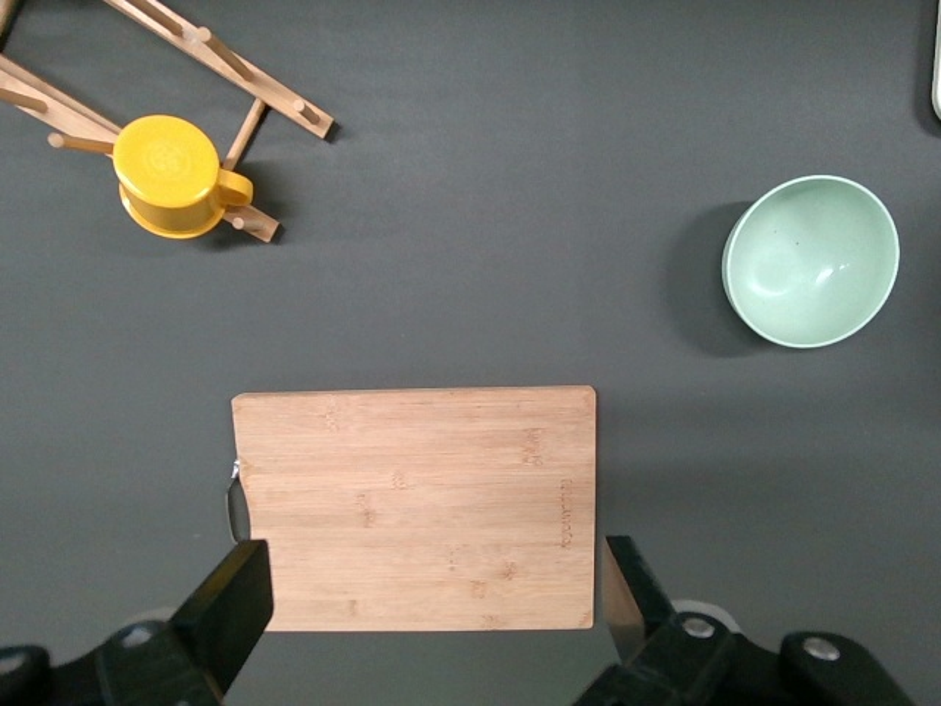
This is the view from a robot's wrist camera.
Input: Robot self-check: advance 30 inches in gripper direction; still short of the board at x=409, y=508? (Y/N)
Output: N
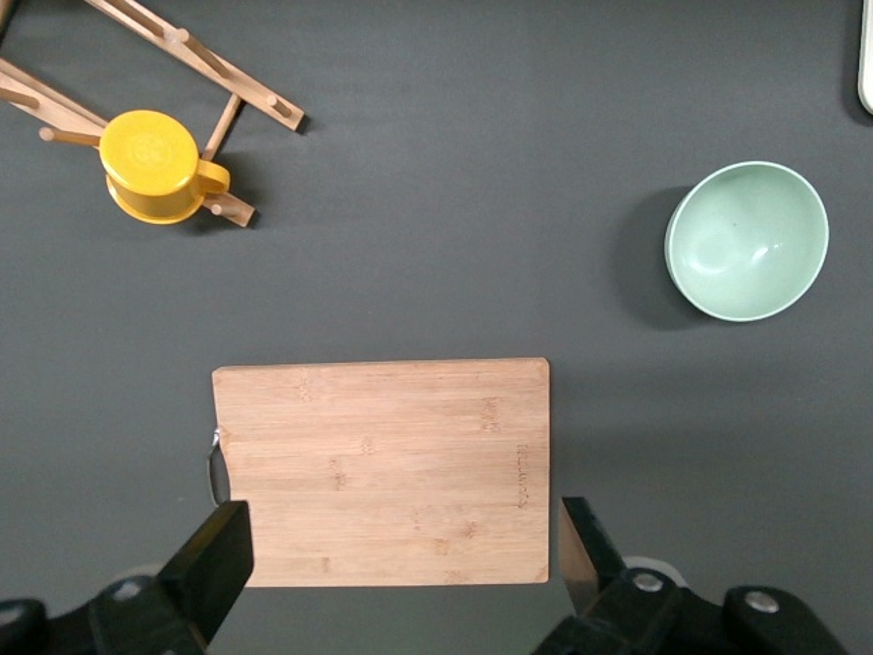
Input: Robot self-check: advance 20 inches in gripper direction; still short of the board at x=386, y=474? (Y/N)
Output: N
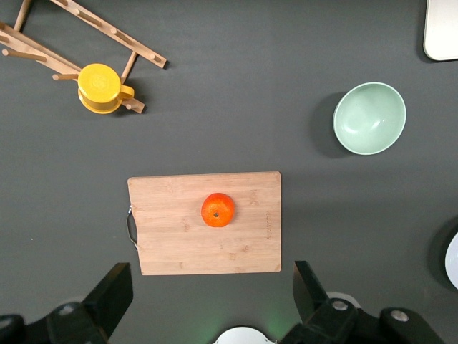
Input: Robot self-check: advance 9 inches in gripper direction; still short of the orange at x=218, y=208? (Y/N)
Output: Y
